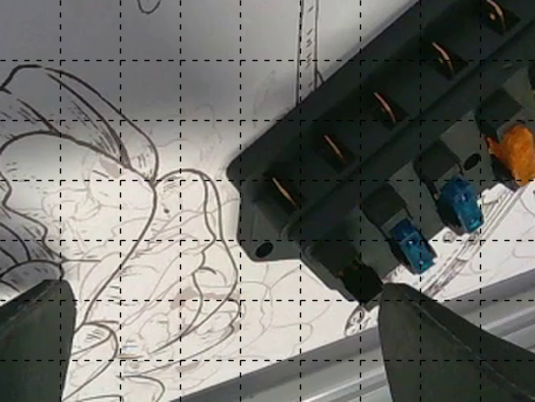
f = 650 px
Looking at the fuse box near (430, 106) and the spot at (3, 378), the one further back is the fuse box near (430, 106).
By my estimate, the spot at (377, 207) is 0.15 m from the camera.
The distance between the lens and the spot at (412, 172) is 0.15 m.
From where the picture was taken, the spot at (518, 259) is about 0.28 m away.
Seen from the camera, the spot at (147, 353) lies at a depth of 0.19 m.
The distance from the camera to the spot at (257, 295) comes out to 0.20 m.
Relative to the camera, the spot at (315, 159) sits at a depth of 0.15 m.
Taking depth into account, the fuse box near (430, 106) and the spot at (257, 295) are 0.08 m apart.
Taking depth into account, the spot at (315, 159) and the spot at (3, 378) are 0.08 m apart.
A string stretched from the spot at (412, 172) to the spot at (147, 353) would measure 0.10 m.
